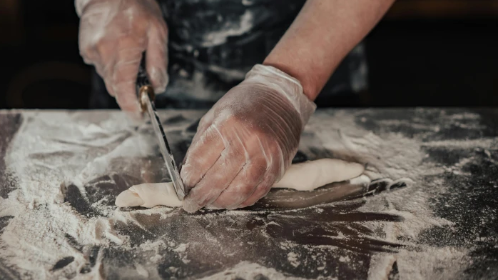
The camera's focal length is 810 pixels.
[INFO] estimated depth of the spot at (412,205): 35.4 inches.
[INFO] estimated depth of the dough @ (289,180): 36.4 inches.
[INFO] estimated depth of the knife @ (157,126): 37.6 inches.
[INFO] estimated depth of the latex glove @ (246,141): 34.0 inches.
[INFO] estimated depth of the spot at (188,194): 34.2 inches.
